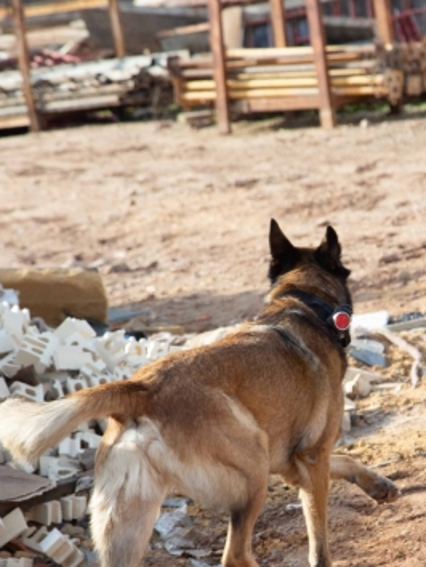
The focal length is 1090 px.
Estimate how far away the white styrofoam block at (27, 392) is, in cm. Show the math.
Endpoints: (9, 388), (44, 394)
True size ≈ 23.3 cm
Size in the image = sqrt((44 - 9)^2 + (394 - 388)^2) = 36 px
Depth = focal length * true size / size in the image = 1090 * 23.3 / 36 = 705.5 cm
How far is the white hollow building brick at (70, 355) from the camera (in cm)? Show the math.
Endpoints: (52, 357), (93, 357)
True size ≈ 27.8 cm
Size in the image = 93 - 52 = 41 px
Depth = focal length * true size / size in the image = 1090 * 27.8 / 41 = 739.1 cm
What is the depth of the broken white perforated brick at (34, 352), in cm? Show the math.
Endpoints: (52, 332), (37, 371)
True size ≈ 28.4 cm
Size in the image = sqrt((52 - 37)^2 + (371 - 332)^2) = 42 px
Depth = focal length * true size / size in the image = 1090 * 28.4 / 42 = 737.0 cm
